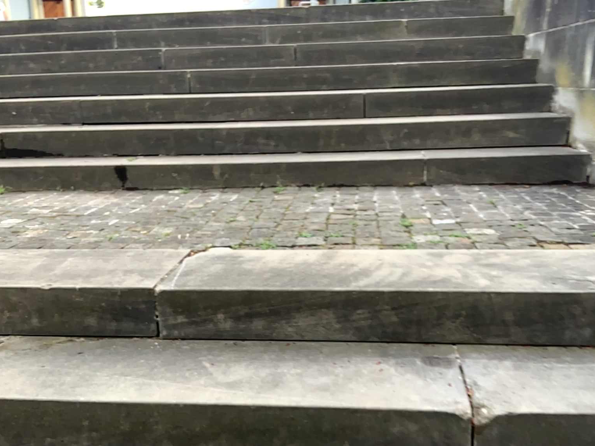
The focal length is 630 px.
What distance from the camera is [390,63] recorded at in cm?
399

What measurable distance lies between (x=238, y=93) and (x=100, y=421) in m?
2.81

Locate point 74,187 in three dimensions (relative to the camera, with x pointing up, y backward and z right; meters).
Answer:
(0.18, -3.10, -1.09)

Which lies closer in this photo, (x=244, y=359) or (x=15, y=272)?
(x=244, y=359)

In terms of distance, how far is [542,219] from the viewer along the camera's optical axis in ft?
7.32

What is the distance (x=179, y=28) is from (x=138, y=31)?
304 millimetres

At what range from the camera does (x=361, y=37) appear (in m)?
4.23

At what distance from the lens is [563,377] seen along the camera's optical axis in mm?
1409

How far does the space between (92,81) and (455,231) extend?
2.91m

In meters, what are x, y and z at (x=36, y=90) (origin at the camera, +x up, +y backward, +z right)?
(0.87, -4.16, -1.71)

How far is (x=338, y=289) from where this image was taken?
1.60 m

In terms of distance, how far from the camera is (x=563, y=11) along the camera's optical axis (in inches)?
138

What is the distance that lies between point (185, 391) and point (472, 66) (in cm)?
307

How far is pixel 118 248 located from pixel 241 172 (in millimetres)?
1235

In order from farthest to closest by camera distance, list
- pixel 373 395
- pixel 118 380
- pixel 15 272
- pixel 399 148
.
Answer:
pixel 399 148 → pixel 15 272 → pixel 118 380 → pixel 373 395

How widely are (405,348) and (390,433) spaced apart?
31 cm

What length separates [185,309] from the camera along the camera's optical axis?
5.42 ft

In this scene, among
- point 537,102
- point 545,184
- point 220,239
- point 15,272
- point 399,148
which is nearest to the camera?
point 15,272

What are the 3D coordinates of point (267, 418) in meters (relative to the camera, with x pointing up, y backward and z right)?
(-0.42, -1.33, -0.06)

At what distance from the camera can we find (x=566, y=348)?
1529 mm

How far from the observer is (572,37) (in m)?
3.33

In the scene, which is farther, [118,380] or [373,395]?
[118,380]

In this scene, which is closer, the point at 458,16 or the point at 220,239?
the point at 220,239
